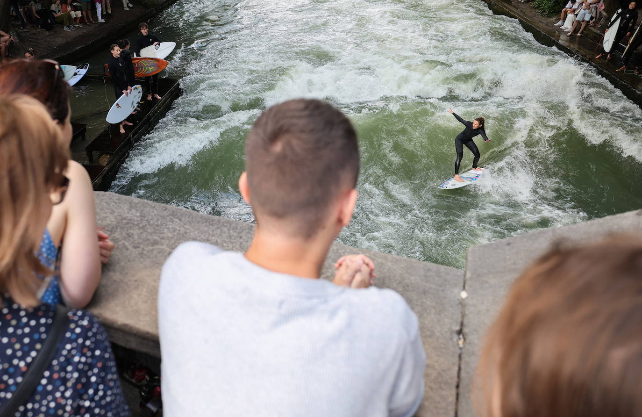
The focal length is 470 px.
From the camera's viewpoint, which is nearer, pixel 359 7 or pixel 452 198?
pixel 452 198

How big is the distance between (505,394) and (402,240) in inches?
252

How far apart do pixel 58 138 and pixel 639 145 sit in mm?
10200

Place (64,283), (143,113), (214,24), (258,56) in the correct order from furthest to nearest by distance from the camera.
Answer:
(214,24), (258,56), (143,113), (64,283)

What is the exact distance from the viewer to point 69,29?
44.1 feet

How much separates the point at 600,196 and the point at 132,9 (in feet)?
50.2

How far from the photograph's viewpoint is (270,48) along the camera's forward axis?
12.8m

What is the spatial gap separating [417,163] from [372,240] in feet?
7.36

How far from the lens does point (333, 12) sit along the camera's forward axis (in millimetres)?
15555

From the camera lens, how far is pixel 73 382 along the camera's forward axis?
1.24 metres

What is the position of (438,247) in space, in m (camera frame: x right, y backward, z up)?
(1.70, -6.85, -0.56)

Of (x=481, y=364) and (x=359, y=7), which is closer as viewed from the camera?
(x=481, y=364)

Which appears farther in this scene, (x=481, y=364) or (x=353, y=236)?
(x=353, y=236)

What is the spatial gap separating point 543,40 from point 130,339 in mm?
14812

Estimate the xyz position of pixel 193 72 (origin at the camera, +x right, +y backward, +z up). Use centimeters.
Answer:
(-322, -1202, 343)

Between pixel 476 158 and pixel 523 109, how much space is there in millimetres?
2826

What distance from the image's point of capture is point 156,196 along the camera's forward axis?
26.8ft

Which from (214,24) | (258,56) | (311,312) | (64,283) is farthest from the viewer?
(214,24)

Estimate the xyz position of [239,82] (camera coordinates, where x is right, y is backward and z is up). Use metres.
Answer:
(-1.91, -11.19, 2.98)

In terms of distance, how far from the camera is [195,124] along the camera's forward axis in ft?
31.6

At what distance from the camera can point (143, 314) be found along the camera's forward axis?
5.38 feet

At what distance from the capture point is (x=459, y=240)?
272 inches

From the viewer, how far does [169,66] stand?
12.5 m
